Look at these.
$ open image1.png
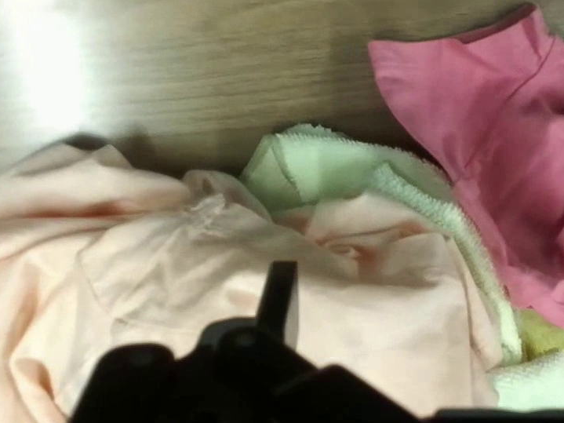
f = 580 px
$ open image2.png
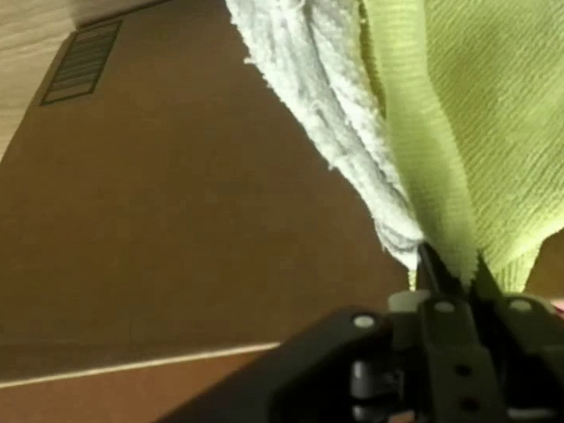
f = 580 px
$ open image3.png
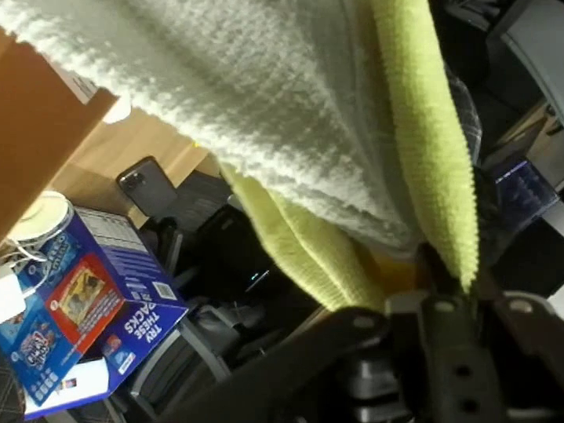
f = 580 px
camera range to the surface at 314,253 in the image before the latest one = 199 mm
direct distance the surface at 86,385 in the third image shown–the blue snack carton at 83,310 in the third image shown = 199 mm
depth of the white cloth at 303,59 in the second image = 159 mm
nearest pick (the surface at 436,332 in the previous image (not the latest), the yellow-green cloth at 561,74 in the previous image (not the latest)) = The surface at 436,332 in the previous image (not the latest)
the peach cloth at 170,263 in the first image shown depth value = 226 mm
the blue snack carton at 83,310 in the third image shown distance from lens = 922 mm
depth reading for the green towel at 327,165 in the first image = 274 mm
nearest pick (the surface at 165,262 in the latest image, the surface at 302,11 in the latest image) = The surface at 302,11 in the latest image
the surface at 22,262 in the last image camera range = 969 mm
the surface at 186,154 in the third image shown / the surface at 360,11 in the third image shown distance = 969 mm
